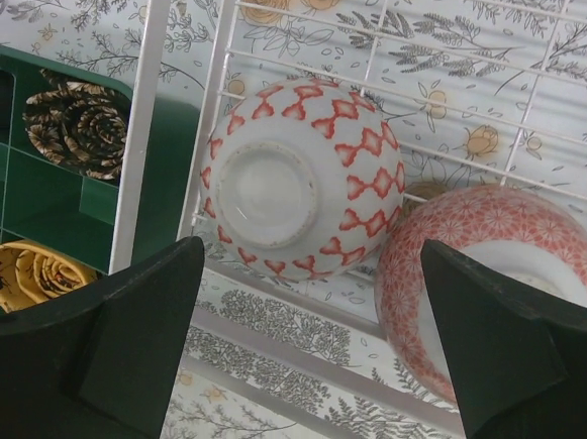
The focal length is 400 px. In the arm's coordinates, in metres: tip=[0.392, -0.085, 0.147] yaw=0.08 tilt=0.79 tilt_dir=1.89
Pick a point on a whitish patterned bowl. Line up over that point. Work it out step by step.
Whitish patterned bowl: at (301, 189)
Spot straight below the gripper: (330, 231)
Offset right in the image ≈ -0.013 m
Offset up in the image ≈ 0.020 m
Image right, in the arm's axes = (cos(yaw), sin(yaw)) = (cos(0.08), sin(0.08)) = (0.997, 0.080)
Image up, in the arm's axes = (-sin(yaw), cos(yaw)) = (-0.080, 0.997)
Move = offset right × image right + offset up × image up = -0.013 × (0.997, 0.080) + 0.020 × (-0.080, 0.997) = (-0.015, 0.019) m
Goal = tip + move = (0.392, -0.085) + (-0.015, 0.019) = (0.377, -0.066) m
Length of the move = √((-0.015)² + 0.019²) = 0.024 m
Lined up before the move (within 0.02 m)? 0.024 ≥ 0.02, so no
